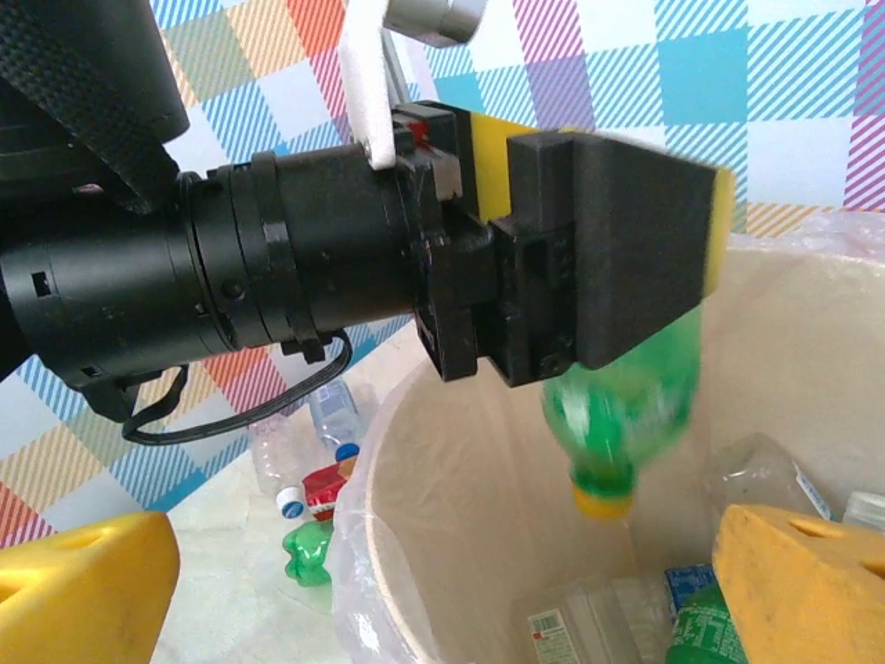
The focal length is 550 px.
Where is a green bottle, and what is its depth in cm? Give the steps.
Location: (306, 542)
Edges: (307, 522), (307, 587)
Size in the image = 587 - 522 = 65 px
Actual size ≈ 6.3 cm
Depth = focal length × actual size / size in the image = 550 × 6.3 / 65 = 53.3 cm
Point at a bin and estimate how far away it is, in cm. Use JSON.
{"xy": [459, 522], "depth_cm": 31.1}
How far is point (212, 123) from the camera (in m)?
0.705
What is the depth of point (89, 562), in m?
0.072
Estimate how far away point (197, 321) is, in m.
0.149
